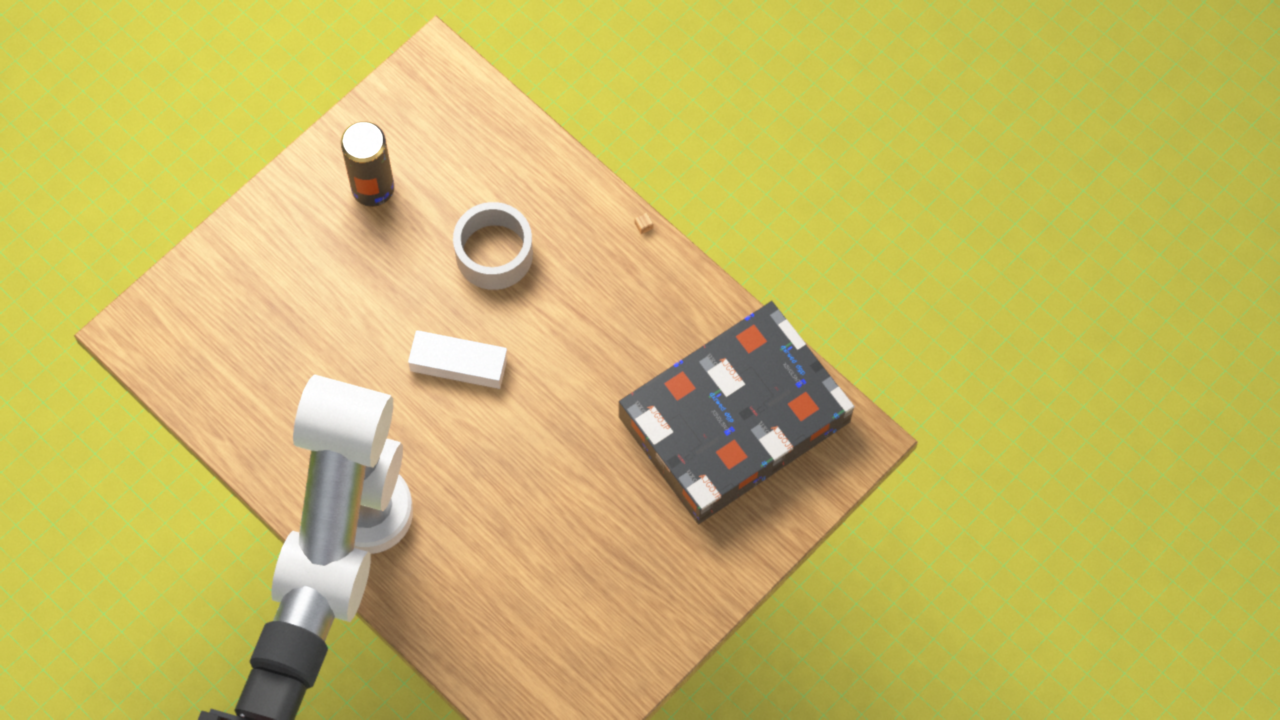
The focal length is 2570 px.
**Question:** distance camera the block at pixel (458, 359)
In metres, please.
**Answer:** Depth: 3.02 m.

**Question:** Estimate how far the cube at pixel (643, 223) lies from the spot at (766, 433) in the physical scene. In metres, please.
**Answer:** ~0.32 m

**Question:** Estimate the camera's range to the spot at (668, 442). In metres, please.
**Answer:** Maybe 2.96 m.

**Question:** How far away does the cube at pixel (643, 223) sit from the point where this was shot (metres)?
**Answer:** Approximately 3.10 m.

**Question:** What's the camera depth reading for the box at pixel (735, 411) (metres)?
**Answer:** It's about 2.97 m away.

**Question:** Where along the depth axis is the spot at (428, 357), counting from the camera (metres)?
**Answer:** Its depth is about 3.02 m.

